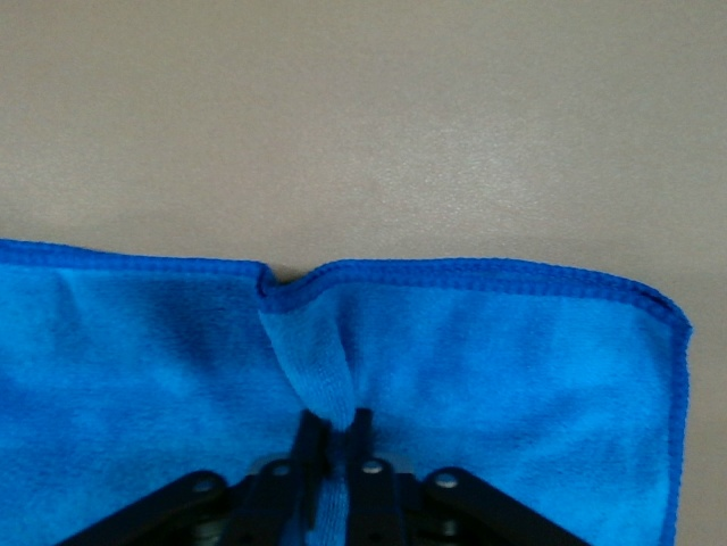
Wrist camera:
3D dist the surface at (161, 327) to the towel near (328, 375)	5.7 cm
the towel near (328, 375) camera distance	14.3 cm
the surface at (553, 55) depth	14.8 cm
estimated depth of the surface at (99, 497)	14.6 cm
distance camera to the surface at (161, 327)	14.4 cm
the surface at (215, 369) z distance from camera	14.6 cm
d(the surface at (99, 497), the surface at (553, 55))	21.4 cm
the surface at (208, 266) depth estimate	14.7 cm
